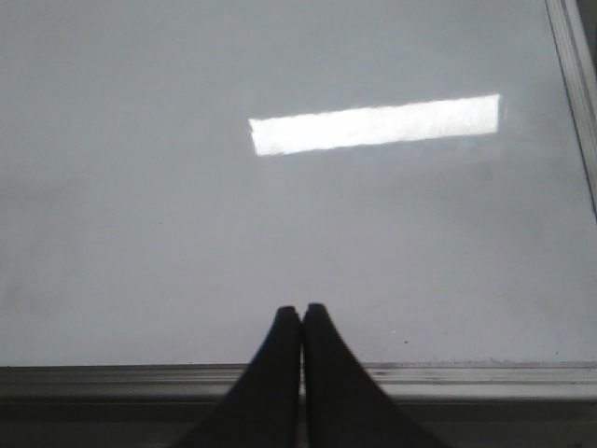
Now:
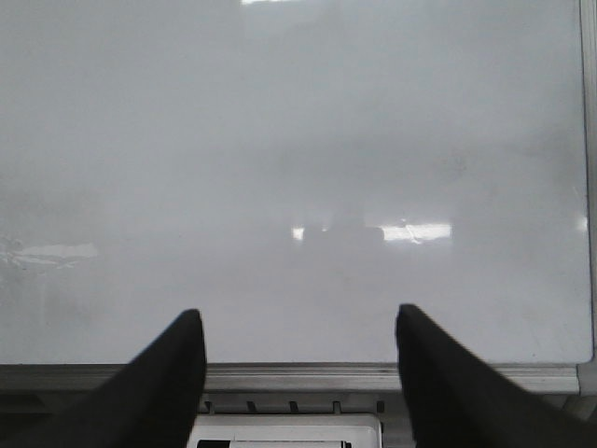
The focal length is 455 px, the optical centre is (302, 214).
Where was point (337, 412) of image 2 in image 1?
out of view
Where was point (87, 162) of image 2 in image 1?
[83, 152]
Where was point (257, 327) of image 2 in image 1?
[237, 320]
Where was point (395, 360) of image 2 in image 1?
[390, 360]
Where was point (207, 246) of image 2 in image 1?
[191, 232]
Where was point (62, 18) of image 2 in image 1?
[87, 34]
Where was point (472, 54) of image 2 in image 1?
[456, 57]
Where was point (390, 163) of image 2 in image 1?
[382, 151]
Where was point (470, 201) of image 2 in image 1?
[466, 185]
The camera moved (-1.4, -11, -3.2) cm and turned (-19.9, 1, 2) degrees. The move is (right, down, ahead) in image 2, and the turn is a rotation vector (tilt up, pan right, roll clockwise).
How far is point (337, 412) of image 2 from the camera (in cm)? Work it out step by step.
Match in image 1: out of view, so can't triangulate
Depth: about 42.9 cm
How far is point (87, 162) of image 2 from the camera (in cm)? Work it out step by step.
Match in image 1: (83, 152)
Lens distortion: small
With the camera's turn undone = (83, 152) rotated by (19.9, -1, -2) degrees = (42, -17)
Shift in y = -17 - 162 = -179 px
Pixels from centre = -17 - 214 = -231 px
Depth = (focal length * move down - pixels from centre * move ahead) / shift = (455 * (-11) - (-231) * (-3.2)) / (-179) = (-5005 - 739.2) / (-179) = -5744.2 / (-179) = 32.1 cm
